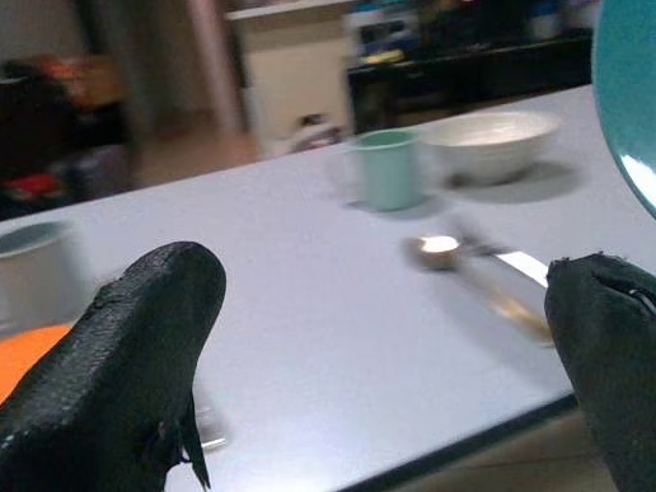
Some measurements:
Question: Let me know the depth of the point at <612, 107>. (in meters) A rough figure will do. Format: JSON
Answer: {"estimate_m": 0.21}

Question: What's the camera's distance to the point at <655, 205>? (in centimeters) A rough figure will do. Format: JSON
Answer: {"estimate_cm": 20}

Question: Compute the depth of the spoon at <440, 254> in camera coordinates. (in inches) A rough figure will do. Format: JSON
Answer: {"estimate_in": 19}

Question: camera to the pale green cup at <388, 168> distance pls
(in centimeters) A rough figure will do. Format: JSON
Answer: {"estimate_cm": 60}

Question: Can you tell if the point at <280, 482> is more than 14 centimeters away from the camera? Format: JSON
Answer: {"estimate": true}

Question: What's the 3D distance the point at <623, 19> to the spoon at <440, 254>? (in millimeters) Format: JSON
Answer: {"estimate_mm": 294}

